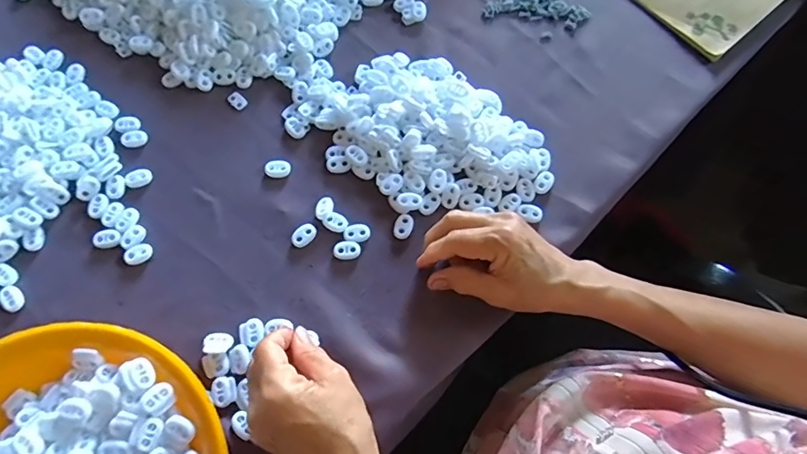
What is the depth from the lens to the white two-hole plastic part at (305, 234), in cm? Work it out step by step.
Edge pixels: (293, 245), (313, 225)
Physical span across the line of sight ~ 2.5 cm
Span in the image = sqrt((313 - 293)**2 + (245 - 225)**2) = 28 px
Focal length ~ 470 px
Depth = focal length * physical span / span in the image = 470 * 2.5 / 28 = 42.0 cm
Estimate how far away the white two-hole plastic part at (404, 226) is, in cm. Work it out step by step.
Edge pixels: (403, 214), (403, 239)
Physical span across the line of sight ~ 2.2 cm
Span in the image = 239 - 214 = 25 px
Depth = focal length * physical span / span in the image = 470 * 2.2 / 25 = 41.4 cm
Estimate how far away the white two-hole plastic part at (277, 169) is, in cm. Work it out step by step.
Edge pixels: (263, 169), (291, 169)
Physical span across the line of sight ~ 2.5 cm
Span in the image = 291 - 263 = 28 px
Depth = focal length * physical span / span in the image = 470 * 2.5 / 28 = 42.0 cm
